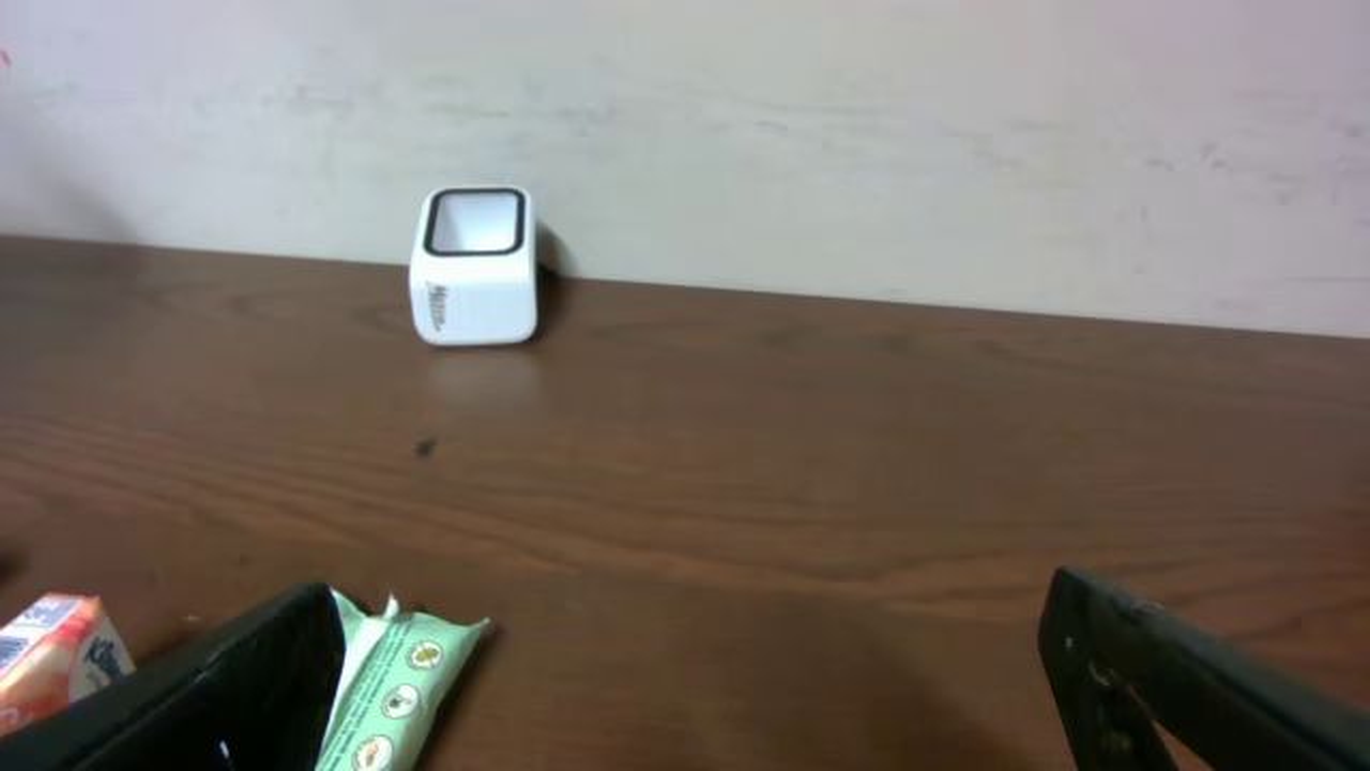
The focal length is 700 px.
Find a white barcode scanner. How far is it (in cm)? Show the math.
Position in the image: (474, 260)
Edge pixels: (409, 265), (536, 265)
Span in pixels = 536 − 409 = 127 px
Actual span ≈ 8.8 cm
Distance = focal length × actual span / span in pixels = 700 × 8.8 / 127 = 48.5 cm
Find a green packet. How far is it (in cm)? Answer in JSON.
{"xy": [407, 654], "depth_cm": 25.4}
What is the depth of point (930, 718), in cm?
26.5
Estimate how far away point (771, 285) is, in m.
0.614
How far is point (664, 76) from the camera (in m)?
0.541
